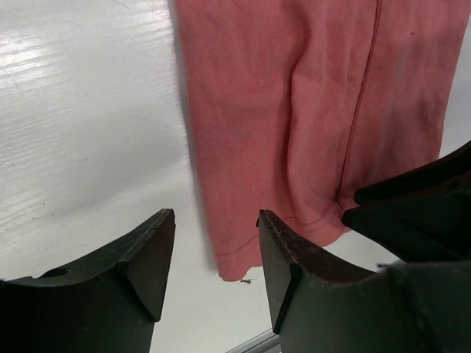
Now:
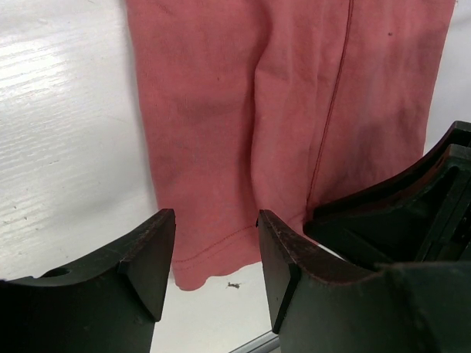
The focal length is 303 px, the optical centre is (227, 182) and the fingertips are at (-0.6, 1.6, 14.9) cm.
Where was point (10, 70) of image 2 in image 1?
[45, 71]
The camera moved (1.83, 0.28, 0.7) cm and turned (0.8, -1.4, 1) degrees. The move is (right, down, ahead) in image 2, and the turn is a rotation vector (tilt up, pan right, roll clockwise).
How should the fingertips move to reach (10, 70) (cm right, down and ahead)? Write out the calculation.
In image 1: (45, 71)
Lens distortion: small
With the camera's turn undone = (45, 71) rotated by (-0.8, 1.4, -1) degrees = (54, 80)
Parallax in x = 54 − 10 = 44 px
Pixels from centre = 54 − 227 = -173 px
Depth = (focal length × move right − pixels from centre × move ahead) / parallax = (303 × 1.83 − (-173) × 0.7) / 44 = (554.49 − (-121.1)) / 44 = 675.59 / 44 = 15.4 cm
Right of the camera ≈ -11.2 cm
Down from the camera ≈ -5.7 cm
From the fingertips = (right, down, depth) − fingertips = (-11.2, -5.7, 15.4) − (-0.6, 1.6, 14.9) = (-10.6, -7.3, 0.5) cm
Between the fingers? no
